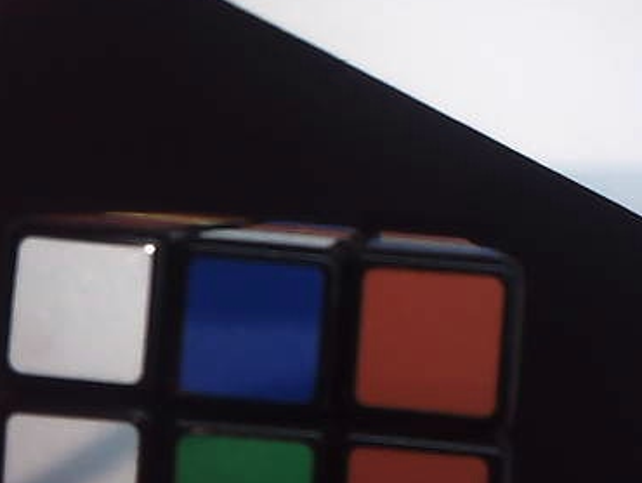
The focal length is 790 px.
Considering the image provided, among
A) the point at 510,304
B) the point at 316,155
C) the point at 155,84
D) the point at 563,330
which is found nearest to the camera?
the point at 510,304

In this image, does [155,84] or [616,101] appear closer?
[616,101]

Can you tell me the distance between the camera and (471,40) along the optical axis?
0.28m

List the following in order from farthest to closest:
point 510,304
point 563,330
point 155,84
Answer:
point 155,84
point 563,330
point 510,304

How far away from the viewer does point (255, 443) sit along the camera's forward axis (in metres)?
0.09

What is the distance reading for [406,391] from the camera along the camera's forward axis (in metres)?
0.09

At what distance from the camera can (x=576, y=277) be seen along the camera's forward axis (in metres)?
0.26

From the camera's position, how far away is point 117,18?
315 mm

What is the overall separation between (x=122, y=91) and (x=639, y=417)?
0.717 feet

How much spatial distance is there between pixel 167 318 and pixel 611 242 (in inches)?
7.91

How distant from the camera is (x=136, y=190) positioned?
11.78 inches

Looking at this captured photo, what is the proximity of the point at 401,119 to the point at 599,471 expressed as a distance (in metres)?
0.13

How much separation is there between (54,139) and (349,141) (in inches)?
4.68

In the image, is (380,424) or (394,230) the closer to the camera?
(380,424)

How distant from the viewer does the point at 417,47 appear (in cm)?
28.4

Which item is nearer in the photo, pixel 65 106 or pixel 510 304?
pixel 510 304

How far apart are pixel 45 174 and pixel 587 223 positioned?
0.20m

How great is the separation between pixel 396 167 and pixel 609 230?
2.91 inches

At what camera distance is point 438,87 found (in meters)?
0.28

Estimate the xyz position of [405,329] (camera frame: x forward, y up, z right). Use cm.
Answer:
(8.5, -0.9, 0.9)

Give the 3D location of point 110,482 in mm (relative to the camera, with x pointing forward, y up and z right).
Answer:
(86, -26, -23)

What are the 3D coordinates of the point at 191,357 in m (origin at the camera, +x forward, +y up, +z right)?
(0.087, -0.013, -0.014)

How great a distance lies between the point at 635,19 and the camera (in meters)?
0.27
